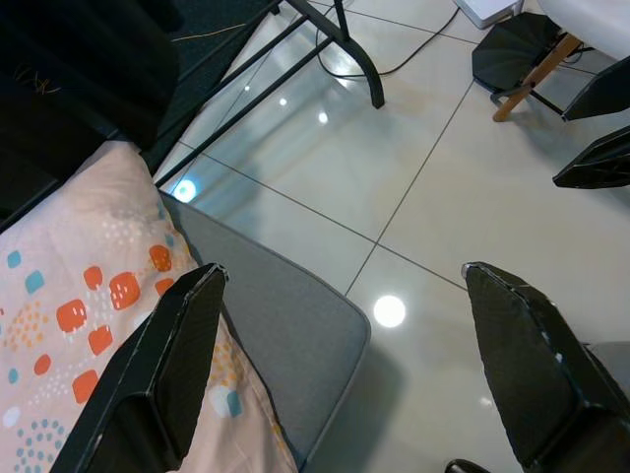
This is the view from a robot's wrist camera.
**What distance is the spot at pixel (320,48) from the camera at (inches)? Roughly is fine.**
42 in.

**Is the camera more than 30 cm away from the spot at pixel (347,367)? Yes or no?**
Yes.

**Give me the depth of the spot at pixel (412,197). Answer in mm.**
935 mm.

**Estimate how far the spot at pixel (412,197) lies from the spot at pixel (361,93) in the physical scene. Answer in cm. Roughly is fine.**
35 cm.

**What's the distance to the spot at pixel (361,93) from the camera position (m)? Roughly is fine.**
1.09 m.

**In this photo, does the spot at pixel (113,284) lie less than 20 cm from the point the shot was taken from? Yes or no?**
No.

